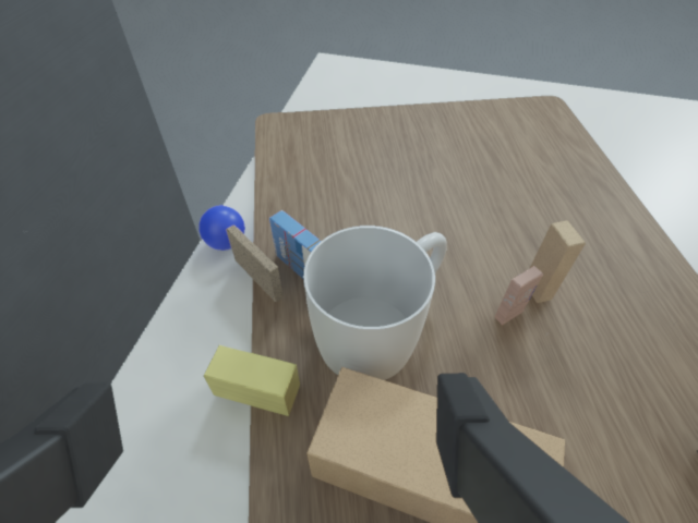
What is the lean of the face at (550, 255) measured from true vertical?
0 deg
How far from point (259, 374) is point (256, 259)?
9.2 cm
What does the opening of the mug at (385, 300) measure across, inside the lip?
8.0 cm
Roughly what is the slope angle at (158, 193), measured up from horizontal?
90 deg
